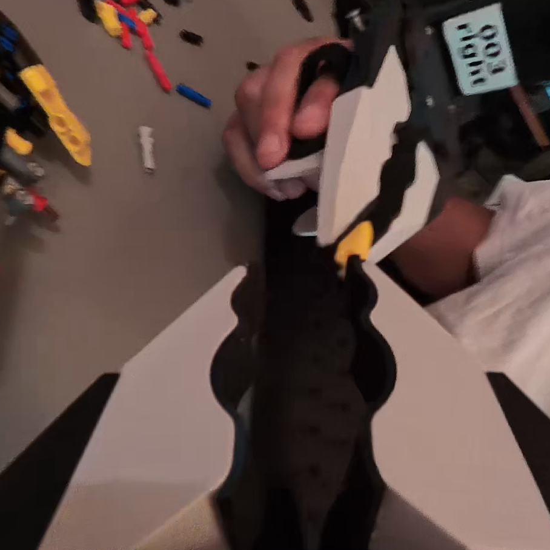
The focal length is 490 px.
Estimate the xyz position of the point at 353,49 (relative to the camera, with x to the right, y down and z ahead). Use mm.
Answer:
(33, -87, 203)

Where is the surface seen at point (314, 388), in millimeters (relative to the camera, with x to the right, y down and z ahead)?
(23, 63, 255)

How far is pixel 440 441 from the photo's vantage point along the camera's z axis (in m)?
0.076

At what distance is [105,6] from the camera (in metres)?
0.286

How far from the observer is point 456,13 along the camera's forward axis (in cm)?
24.7

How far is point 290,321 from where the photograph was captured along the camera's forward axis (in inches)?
10.68

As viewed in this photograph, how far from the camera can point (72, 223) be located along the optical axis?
0.217 metres

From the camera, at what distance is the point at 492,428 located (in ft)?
0.256

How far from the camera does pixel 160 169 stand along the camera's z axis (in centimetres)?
27.4

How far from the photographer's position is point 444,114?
0.251m

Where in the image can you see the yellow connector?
(355,244)
